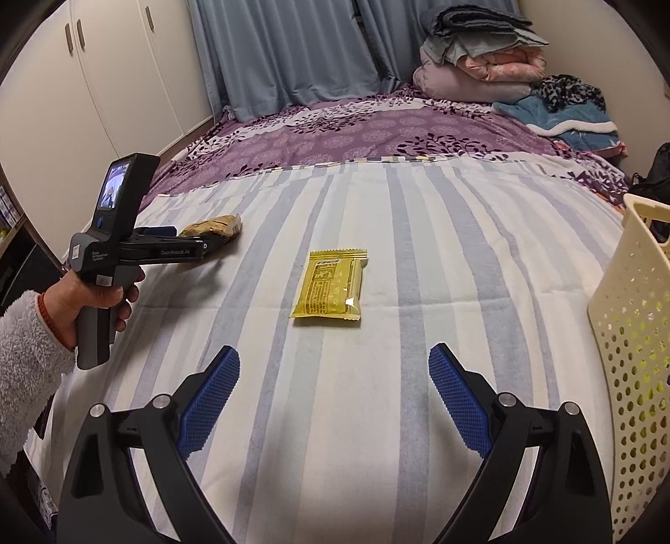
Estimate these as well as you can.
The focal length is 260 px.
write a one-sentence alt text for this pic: A hand holds a black handheld device over a bed with a small packet lying on it, seen from between two gripper fingers.
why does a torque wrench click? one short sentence It clicks to signal that the set torque has been reached.
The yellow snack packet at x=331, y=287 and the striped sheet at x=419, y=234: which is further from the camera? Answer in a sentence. The striped sheet is more distant.
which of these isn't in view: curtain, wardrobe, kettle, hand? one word kettle
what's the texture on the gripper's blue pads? small raised bumps
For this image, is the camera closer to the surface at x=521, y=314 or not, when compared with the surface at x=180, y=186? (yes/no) yes
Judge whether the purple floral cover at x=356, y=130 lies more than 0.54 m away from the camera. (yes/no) yes
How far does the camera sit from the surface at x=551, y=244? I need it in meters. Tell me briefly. Somewhere near 0.193 m.
